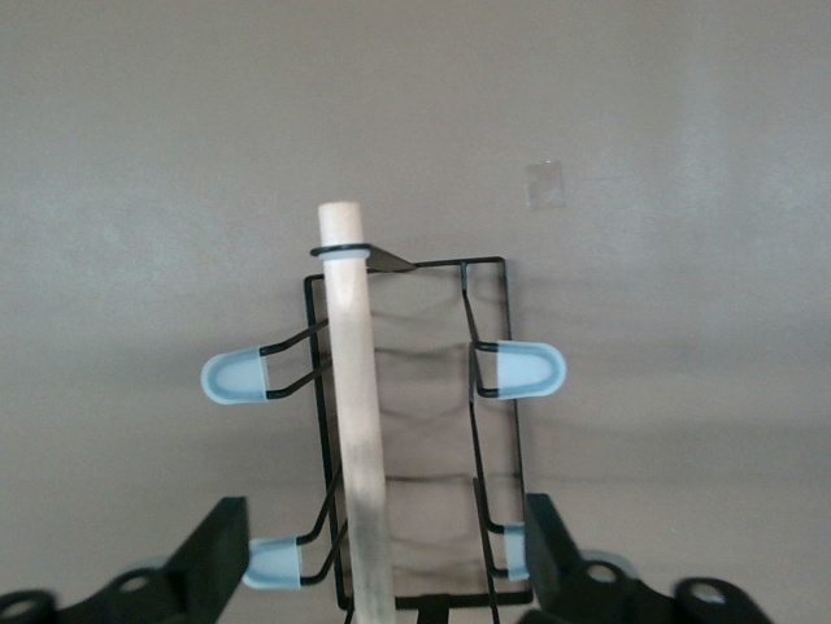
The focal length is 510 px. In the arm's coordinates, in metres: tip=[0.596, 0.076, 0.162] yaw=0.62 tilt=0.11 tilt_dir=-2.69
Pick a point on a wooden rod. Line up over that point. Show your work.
Wooden rod: at (344, 273)
Spot straight below the gripper: (388, 508)
Gap right in the picture ≈ -0.011 m
Gap up in the picture ≈ 0.076 m
Picture right, in the arm's axes = (cos(yaw), sin(yaw)) = (cos(0.62), sin(0.62)) = (0.814, 0.581)
Picture up, in the arm's axes = (-sin(yaw), cos(yaw)) = (-0.581, 0.814)
Move = gap right · picture right + gap up · picture up = -0.011 · (0.814, 0.581) + 0.076 · (-0.581, 0.814) = (-0.053, 0.055) m
Goal = tip + move = (0.596, 0.076) + (-0.053, 0.055) = (0.543, 0.131) m
Distance to move = √((-0.053)² + 0.055²) = 0.076 m
Already lined up (within 0.02 m)? 0.076 ≥ 0.02, so no
